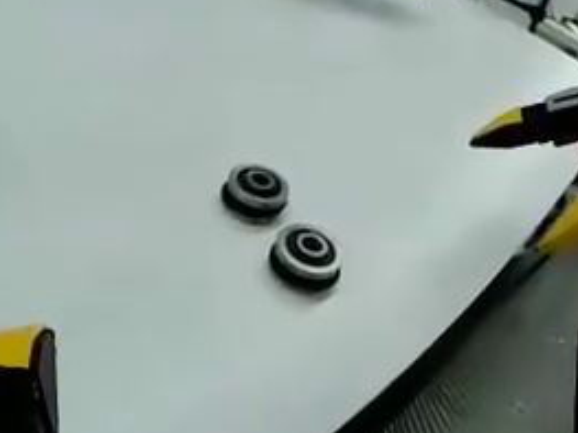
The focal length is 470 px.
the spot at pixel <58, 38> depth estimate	40 cm
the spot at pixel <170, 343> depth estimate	22 cm
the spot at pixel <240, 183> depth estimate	30 cm
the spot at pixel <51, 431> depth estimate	8 cm
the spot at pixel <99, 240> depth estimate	25 cm
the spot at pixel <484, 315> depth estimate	32 cm
